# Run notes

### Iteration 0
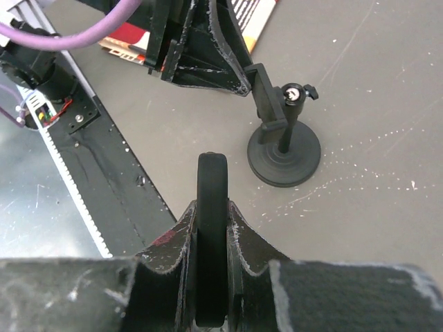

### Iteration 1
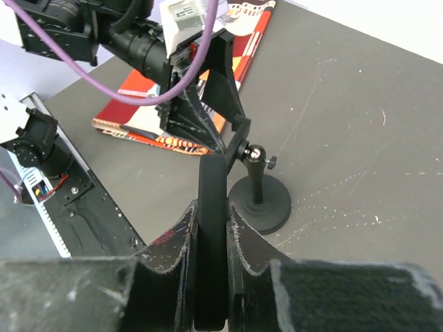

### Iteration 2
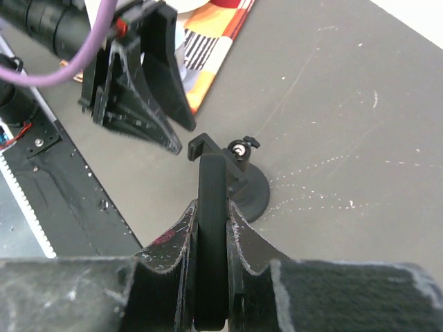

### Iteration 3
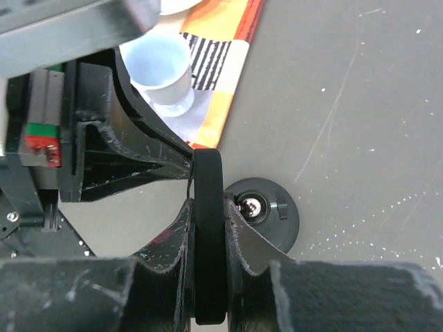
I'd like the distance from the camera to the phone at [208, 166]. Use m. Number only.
0.116
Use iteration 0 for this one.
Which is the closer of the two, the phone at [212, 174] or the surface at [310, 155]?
phone at [212, 174]
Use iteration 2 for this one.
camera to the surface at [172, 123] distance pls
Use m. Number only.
0.513
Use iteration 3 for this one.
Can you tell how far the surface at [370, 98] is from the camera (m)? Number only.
0.401
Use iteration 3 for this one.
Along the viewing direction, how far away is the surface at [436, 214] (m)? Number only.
0.352
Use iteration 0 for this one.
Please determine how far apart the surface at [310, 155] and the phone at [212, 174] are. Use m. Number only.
0.323
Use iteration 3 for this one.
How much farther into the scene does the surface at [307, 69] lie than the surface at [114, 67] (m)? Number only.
0.313
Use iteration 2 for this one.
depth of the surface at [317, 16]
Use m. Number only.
0.599
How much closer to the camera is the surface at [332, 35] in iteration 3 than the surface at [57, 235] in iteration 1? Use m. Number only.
0.081
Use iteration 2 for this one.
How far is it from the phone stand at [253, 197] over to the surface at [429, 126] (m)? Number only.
0.358
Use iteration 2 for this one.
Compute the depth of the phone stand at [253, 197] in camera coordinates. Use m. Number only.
0.452
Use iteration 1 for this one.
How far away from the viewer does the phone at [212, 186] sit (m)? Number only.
0.115
